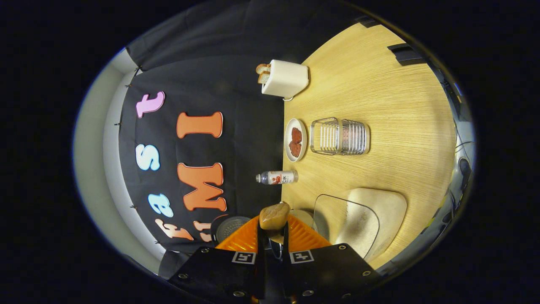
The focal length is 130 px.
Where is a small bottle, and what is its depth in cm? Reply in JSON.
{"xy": [271, 177], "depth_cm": 57.3}
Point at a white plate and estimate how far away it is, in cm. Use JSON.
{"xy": [287, 139], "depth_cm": 68.7}
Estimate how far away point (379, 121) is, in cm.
19.7
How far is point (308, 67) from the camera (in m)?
0.424
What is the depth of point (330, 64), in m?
0.305
